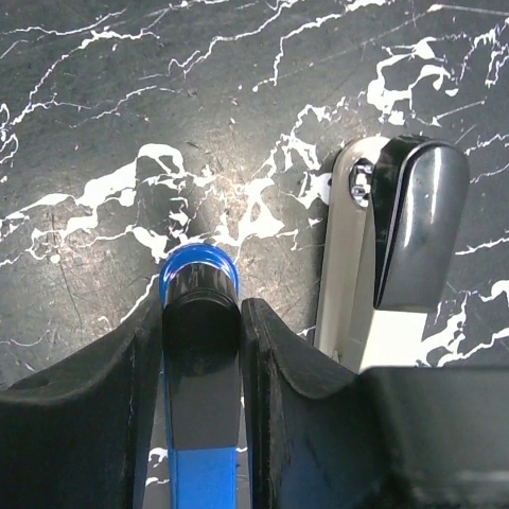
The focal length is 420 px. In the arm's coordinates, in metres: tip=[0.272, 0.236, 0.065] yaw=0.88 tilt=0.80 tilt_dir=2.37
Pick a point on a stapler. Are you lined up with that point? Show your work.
Stapler: at (398, 188)
Spot straight below the gripper: (205, 305)
Gap right in the picture ~ 0.068 m
Gap up in the picture ~ 0.042 m
Picture right, in the arm's axes = (cos(yaw), sin(yaw)) = (cos(0.88), sin(0.88)) = (0.637, 0.771)
Picture up, in the arm's axes = (-sin(yaw), cos(yaw)) = (-0.771, 0.637)
Move = gap right * picture right + gap up * picture up = 0.068 * (0.637, 0.771) + 0.042 * (-0.771, 0.637) = (0.011, 0.079) m
Goal = tip + move = (0.272, 0.236) + (0.011, 0.079) = (0.283, 0.315) m
Length of the move = sqrt(0.011**2 + 0.079**2) = 0.080 m
Lined up (within 0.02 m)? 0.080 >= 0.02, so no
